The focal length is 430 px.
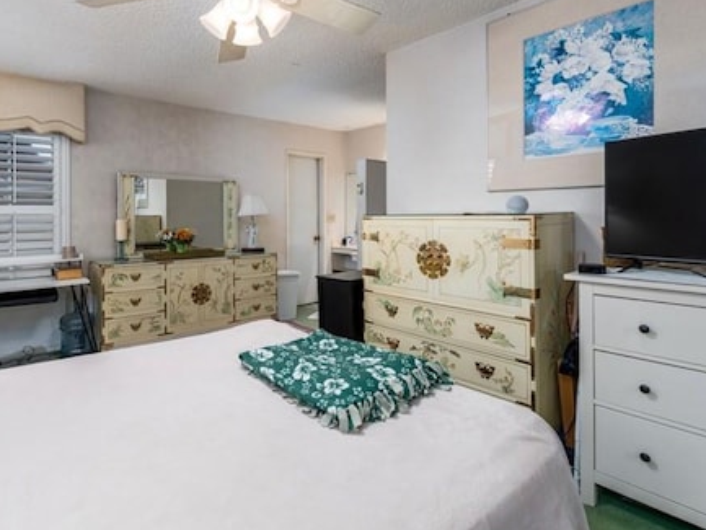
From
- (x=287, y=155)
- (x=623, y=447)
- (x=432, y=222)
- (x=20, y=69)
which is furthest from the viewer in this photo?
(x=287, y=155)

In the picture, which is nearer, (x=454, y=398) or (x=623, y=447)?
(x=454, y=398)

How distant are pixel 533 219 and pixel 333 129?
4.14 m

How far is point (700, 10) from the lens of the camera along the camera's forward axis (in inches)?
82.4

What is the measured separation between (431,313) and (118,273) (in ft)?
8.68

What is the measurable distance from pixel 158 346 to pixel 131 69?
264 cm

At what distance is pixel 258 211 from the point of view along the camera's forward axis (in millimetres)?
4806

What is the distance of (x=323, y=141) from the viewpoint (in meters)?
5.75

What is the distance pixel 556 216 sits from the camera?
2347 mm

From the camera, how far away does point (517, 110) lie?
264 cm

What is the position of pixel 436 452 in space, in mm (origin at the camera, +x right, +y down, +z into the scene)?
(186, 438, 1074)

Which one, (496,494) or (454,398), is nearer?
(496,494)

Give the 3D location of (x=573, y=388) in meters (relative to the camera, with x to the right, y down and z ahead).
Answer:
(1.07, 0.61, 2.36)

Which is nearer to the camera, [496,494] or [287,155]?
[496,494]

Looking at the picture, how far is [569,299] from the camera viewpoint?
99.1 inches

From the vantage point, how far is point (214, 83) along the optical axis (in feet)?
12.1

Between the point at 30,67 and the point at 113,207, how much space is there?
4.47 ft

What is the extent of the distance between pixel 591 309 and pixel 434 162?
4.75 feet

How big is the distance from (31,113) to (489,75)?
3.59 meters

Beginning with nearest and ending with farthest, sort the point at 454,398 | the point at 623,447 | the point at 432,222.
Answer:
1. the point at 454,398
2. the point at 623,447
3. the point at 432,222

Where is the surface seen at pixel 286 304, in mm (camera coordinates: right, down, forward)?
(-803, 441, 4951)

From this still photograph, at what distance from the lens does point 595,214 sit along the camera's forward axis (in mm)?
2457

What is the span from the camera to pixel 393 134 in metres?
3.25
